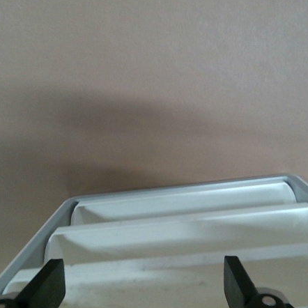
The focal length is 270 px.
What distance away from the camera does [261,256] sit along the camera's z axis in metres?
0.179

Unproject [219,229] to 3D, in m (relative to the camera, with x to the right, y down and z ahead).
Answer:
(0.061, 0.070, 0.248)

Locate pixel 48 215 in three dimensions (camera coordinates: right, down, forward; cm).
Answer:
(-13.8, 8.2, 35.8)

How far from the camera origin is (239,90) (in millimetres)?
295

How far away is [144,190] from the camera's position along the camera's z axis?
13.13 inches

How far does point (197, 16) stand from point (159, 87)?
0.080 metres

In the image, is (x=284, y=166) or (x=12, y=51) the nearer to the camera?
(x=12, y=51)

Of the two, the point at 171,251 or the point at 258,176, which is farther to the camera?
the point at 258,176

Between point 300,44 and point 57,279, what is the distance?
0.304 meters

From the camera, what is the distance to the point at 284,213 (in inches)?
9.41

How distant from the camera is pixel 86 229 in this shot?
267 millimetres

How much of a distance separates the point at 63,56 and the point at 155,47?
100 mm

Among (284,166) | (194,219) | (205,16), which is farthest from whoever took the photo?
(284,166)

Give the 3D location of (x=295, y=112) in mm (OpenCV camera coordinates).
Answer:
(158, -46, 298)

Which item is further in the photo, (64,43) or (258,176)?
(258,176)

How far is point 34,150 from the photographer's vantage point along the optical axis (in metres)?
0.331

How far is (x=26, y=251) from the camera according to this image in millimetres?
243

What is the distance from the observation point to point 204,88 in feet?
0.975

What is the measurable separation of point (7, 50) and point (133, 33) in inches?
5.44

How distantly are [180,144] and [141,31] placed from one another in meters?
0.129

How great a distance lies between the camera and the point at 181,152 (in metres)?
0.321

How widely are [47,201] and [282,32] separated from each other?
337mm

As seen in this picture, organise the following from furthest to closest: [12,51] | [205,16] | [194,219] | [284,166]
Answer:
1. [284,166]
2. [12,51]
3. [205,16]
4. [194,219]
